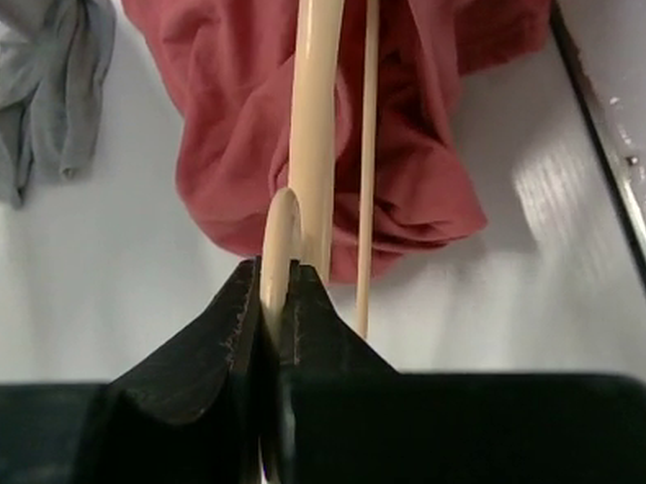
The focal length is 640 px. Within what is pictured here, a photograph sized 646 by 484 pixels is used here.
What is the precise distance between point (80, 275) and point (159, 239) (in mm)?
98

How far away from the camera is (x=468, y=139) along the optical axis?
37.1 cm

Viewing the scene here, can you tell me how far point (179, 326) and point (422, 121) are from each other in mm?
254

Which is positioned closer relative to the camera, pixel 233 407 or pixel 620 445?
pixel 620 445

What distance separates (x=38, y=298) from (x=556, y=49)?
478mm

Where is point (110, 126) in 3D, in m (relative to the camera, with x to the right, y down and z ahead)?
(-0.183, -0.099, 0.541)

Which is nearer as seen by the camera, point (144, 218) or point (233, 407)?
point (233, 407)

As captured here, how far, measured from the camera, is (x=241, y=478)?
8.8 centimetres

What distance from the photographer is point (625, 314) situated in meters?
0.324

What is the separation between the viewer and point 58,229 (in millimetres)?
569

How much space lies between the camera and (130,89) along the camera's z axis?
529 millimetres

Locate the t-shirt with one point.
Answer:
(466, 5)

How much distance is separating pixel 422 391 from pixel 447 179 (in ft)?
0.942

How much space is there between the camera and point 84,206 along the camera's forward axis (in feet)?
1.808

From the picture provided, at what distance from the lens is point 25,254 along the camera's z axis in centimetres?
59.4

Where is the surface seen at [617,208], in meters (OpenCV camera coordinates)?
(0.150, -0.017, 0.327)

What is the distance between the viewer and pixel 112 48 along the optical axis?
54.6 cm

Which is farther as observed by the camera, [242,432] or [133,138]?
[133,138]
